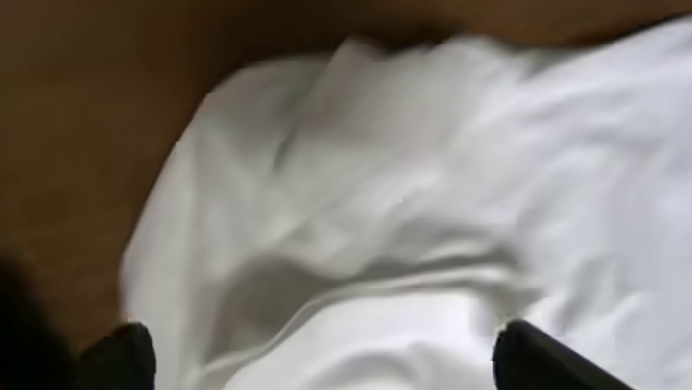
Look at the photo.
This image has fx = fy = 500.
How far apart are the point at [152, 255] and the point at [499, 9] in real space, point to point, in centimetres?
21.8 cm
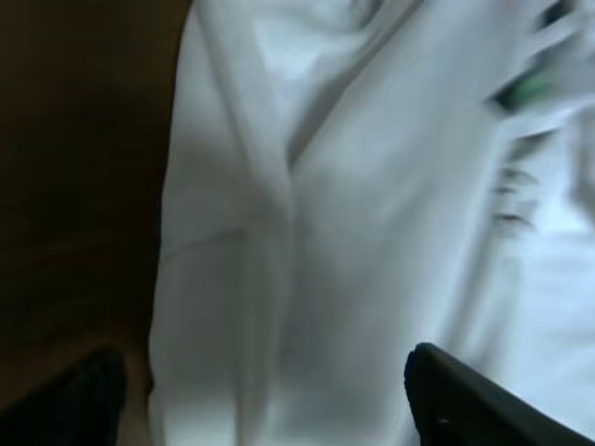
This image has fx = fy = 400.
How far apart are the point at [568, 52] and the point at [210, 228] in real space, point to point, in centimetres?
20.5 cm
